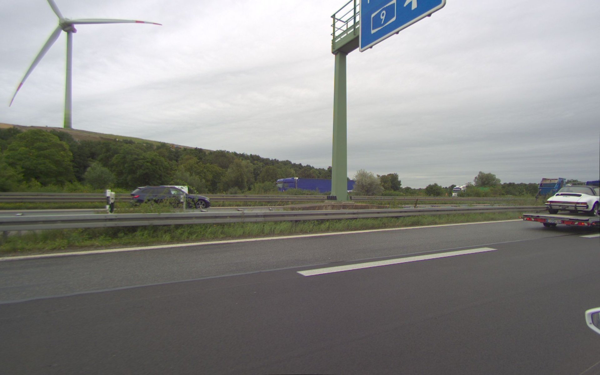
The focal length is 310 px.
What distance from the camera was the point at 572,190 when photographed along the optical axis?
490 inches

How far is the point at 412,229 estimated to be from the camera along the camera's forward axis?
10686 millimetres

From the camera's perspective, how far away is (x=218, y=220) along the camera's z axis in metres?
9.14

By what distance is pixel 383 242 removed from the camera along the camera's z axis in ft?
27.4

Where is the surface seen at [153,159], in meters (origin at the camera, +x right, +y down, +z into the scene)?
(-29.71, -5.75, 61.63)

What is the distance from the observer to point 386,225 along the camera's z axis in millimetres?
12060

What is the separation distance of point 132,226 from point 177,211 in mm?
1217

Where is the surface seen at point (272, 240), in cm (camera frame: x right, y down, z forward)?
(-82, 132, 837)

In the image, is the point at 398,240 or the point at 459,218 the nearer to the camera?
the point at 398,240

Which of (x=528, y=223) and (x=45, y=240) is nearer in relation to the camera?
(x=45, y=240)

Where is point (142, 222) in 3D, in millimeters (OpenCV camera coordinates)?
(-4095, 801, 7914)

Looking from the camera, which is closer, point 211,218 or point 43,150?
point 211,218

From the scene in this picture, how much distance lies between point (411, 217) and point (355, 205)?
9.21 feet

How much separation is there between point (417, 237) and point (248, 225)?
511cm

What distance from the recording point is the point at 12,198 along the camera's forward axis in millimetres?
17284

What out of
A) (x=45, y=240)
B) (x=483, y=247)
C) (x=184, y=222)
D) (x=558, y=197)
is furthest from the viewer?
(x=558, y=197)

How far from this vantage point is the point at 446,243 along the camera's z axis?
320 inches

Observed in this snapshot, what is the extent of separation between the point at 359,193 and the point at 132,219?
26.8 metres

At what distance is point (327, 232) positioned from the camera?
9.69 m

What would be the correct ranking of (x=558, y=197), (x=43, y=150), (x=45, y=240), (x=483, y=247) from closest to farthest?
(x=45, y=240) → (x=483, y=247) → (x=558, y=197) → (x=43, y=150)

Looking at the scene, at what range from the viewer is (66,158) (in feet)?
171

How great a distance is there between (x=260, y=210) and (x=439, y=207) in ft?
31.4

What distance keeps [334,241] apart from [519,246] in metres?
5.00
